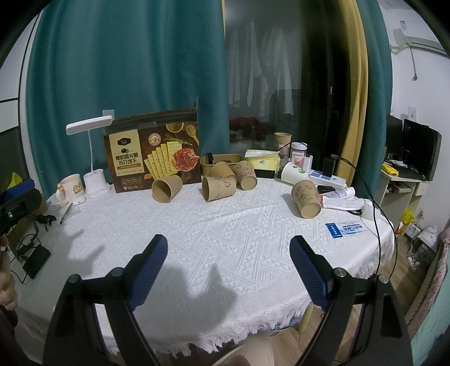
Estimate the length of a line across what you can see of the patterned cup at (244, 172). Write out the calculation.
Real size ~ 10.4 cm
Opposite edges: (239, 161), (252, 188)
Apparent size = sqrt((252 - 239)**2 + (188 - 161)**2) = 30 px
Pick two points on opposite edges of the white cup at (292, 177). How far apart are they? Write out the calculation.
Real size ~ 6.4 cm
Opposite edges: (289, 183), (299, 167)
Apparent size = sqrt((299 - 289)**2 + (183 - 167)**2) = 19 px
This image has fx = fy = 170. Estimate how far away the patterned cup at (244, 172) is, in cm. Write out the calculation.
Distance = focal length * real size / apparent size = 170 * 10.4 / 30 = 58.9 cm
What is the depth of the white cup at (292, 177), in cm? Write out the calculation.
Distance = focal length * real size / apparent size = 170 * 6.4 / 19 = 57.3 cm
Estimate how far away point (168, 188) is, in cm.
53.7
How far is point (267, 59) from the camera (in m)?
1.040
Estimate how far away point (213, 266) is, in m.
0.300
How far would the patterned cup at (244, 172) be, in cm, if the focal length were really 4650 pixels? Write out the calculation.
Distance = focal length * real size / apparent size = 4650 * 10.4 / 30 = 1612.0 cm
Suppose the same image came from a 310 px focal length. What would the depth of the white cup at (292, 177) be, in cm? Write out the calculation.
Distance = focal length * real size / apparent size = 310 * 6.4 / 19 = 104.4 cm
